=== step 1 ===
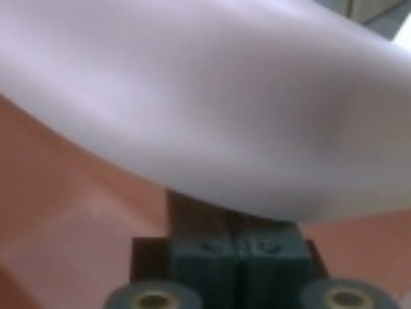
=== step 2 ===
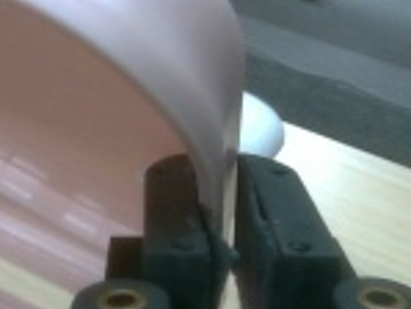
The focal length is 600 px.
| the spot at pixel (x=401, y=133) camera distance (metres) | 1.53 |
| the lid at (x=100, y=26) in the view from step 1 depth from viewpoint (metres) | 0.08 |
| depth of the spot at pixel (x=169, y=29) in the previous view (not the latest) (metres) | 0.08 |
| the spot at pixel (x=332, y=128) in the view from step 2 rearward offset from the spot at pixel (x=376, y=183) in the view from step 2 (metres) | 1.05 |
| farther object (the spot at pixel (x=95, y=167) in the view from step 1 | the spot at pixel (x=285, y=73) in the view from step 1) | spot at pixel (x=95, y=167) in the view from step 1 |
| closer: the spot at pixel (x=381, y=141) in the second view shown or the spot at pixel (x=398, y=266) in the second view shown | spot at pixel (x=398, y=266) in the second view shown |
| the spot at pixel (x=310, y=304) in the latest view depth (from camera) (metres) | 0.07 |
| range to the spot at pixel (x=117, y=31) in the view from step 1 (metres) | 0.08 |
